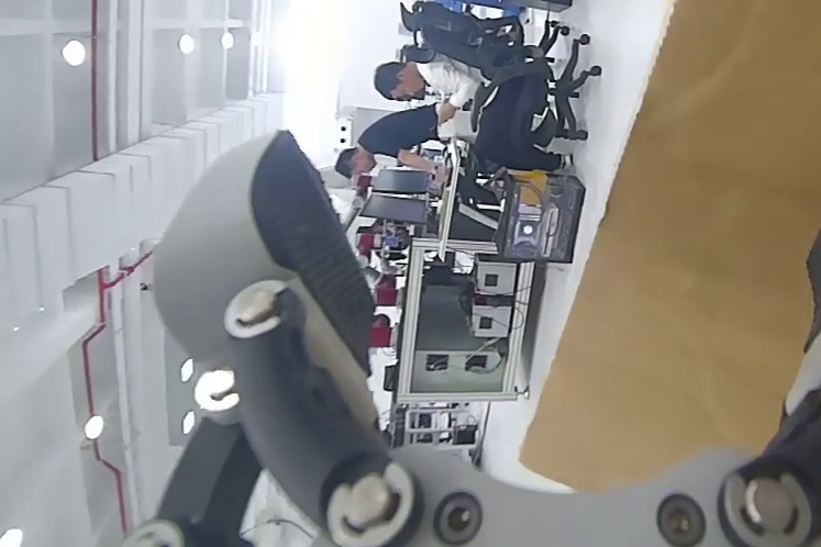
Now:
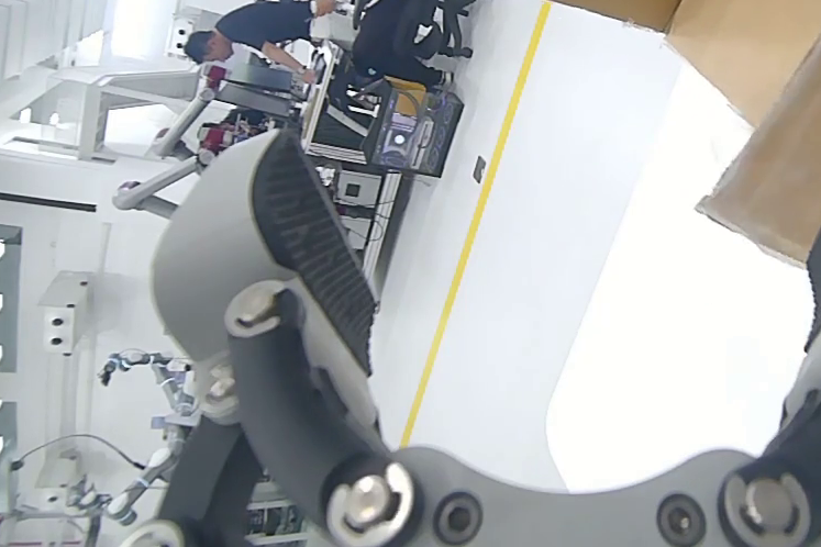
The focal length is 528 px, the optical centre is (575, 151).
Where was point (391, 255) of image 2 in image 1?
[534, 342]
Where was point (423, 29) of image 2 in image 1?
[538, 117]
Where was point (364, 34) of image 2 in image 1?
[484, 131]
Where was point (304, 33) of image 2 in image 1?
[434, 135]
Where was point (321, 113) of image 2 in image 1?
[453, 211]
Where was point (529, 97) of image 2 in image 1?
hidden
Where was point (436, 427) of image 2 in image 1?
hidden
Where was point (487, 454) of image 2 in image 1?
out of view
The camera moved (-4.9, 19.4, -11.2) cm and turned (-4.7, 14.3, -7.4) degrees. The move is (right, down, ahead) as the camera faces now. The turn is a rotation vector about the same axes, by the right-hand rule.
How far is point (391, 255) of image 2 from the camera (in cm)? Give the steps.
In image 1: (534, 342)
Lens distortion: small
With the camera's turn undone = (534, 342) rotated by (4.7, -14.3, 7.4) degrees = (376, 288)
Shift in y = 288 - 255 = 33 px
Pixels from centre = 288 - 151 = 137 px
Depth = (focal length * move down - pixels from centre * move ahead) / shift = (528 * 19.4 - 137 * (-11.2)) / 33 = (10243.2 - (-1534.4)) / 33 = 11777.6 / 33 = 356.9 cm
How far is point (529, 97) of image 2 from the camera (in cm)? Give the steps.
In image 1: hidden, so can't triangulate
Estimated depth ~ 227.5 cm
